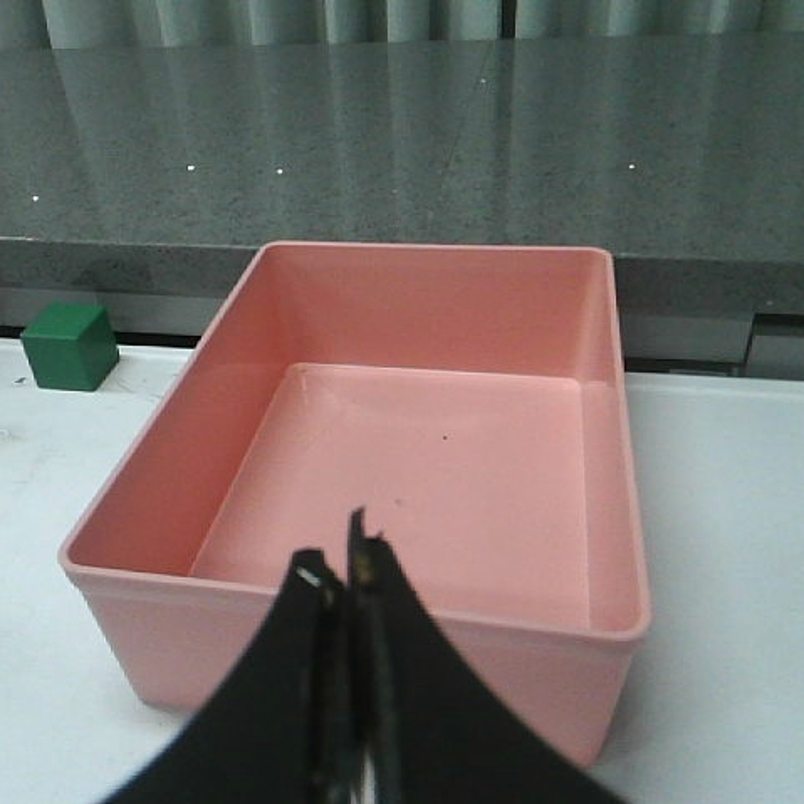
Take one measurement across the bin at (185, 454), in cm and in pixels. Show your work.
Physical size ≈ 23.6 cm
Opposite edges: (133, 446), (639, 513)
Size in the image = √((639 − 133)² + (513 − 446)²) = 510 px
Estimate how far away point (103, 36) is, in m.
1.23
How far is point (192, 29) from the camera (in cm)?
118.8
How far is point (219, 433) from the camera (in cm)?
50.4
